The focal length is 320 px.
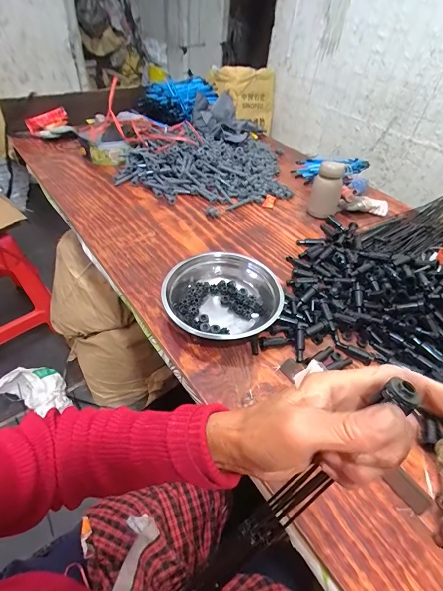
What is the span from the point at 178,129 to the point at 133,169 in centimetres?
28.8

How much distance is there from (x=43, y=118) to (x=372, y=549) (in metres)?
1.60

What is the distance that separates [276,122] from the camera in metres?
2.37

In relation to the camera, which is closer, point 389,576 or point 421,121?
point 389,576

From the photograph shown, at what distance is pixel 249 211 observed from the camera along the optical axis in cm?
93.9

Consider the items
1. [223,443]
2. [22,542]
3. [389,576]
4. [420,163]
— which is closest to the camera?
[223,443]

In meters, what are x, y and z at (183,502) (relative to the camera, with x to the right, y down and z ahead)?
(-0.070, 0.375, 0.585)

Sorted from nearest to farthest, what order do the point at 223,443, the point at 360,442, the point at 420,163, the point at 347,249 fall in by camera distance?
the point at 360,442, the point at 223,443, the point at 347,249, the point at 420,163

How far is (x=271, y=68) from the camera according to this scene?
7.475 feet

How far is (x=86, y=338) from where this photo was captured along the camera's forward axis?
3.664 ft

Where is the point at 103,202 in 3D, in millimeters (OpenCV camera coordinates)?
(-329, -259, 901)

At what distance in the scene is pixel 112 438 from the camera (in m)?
0.29

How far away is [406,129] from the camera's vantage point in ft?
5.68

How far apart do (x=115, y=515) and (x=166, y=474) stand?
311 mm

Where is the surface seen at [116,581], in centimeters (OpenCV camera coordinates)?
(-14.1, 38.4, 43.5)

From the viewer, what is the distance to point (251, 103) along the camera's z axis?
2254 mm

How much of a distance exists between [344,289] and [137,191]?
2.123ft

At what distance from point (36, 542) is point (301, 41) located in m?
2.61

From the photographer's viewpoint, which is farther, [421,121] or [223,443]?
[421,121]

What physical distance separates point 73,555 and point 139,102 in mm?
1589

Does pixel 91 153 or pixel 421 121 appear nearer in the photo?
pixel 91 153

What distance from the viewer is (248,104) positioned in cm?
224.6

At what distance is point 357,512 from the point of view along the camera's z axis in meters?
0.42
